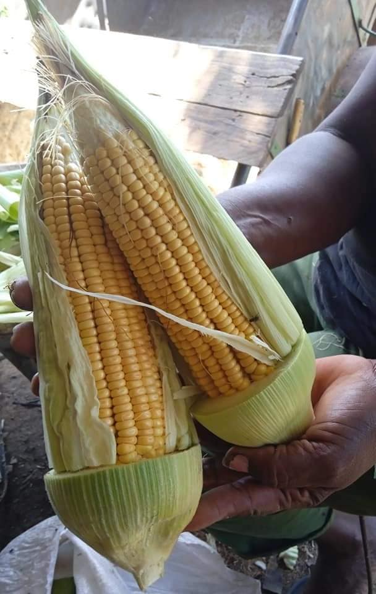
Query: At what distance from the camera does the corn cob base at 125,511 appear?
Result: Looks like 33.5 centimetres.
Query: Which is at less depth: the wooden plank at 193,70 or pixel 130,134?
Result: Pixel 130,134 is closer to the camera.
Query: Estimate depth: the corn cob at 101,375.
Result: The camera is 34.5 centimetres from the corn cob at 101,375.
